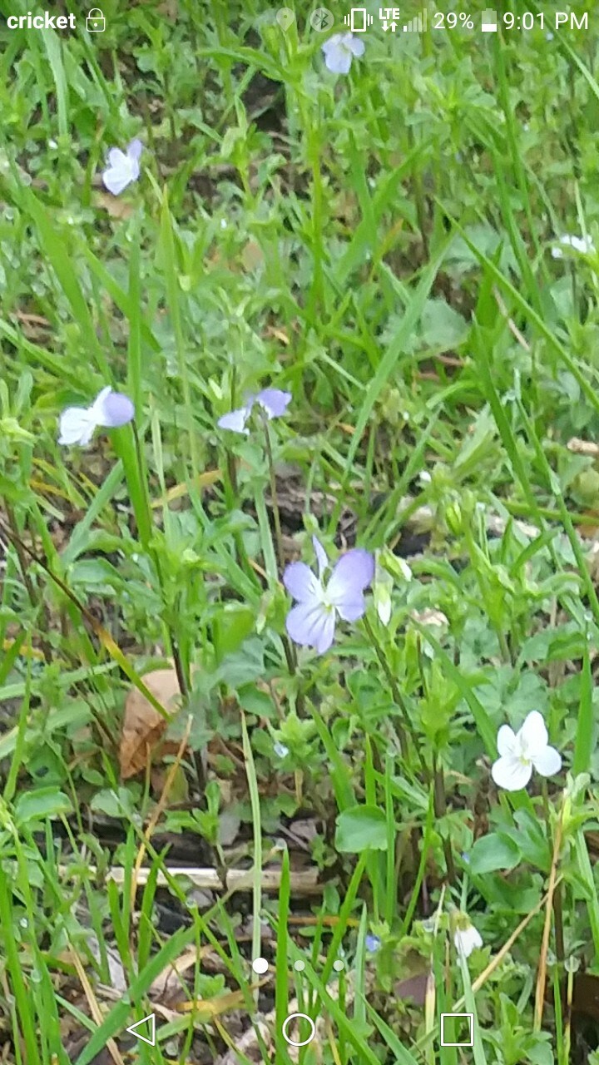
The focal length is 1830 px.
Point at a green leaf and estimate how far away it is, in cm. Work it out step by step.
Pixel: (584, 721)
Opposite edges: (581, 772), (587, 649)
Apparent span = √((587 - 581)² + (772 - 649)²) = 123 px
Actual span ≈ 1.8 cm
Distance = focal length · actual span / apparent span = 1830 · 1.8 / 123 = 26.8 cm
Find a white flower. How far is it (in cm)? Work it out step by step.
Pixel: (524, 754)
Opposite edges: (501, 787), (544, 721)
Apparent span = √((544 - 501)² + (787 - 721)²) = 79 px
Actual span ≈ 1.2 cm
Distance = focal length · actual span / apparent span = 1830 · 1.2 / 79 = 27.8 cm
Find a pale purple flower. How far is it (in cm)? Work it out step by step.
Pixel: (326, 596)
Opposite edges: (294, 642), (360, 547)
Apparent span = √((360 - 294)² + (642 - 547)²) = 116 px
Actual span ≈ 1.8 cm
Distance = focal length · actual span / apparent span = 1830 · 1.8 / 116 = 28.4 cm
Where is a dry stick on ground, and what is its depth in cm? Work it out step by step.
Pixel: (215, 878)
Opposite edges: (59, 871), (323, 882)
Apparent span = √((323 - 59)² + (882 - 871)²) = 264 px
Actual span ≈ 4.2 cm
Distance = focal length · actual span / apparent span = 1830 · 4.2 / 264 = 29.1 cm
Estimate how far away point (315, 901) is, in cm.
29.3
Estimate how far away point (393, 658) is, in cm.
27.3
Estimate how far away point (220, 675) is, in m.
0.296
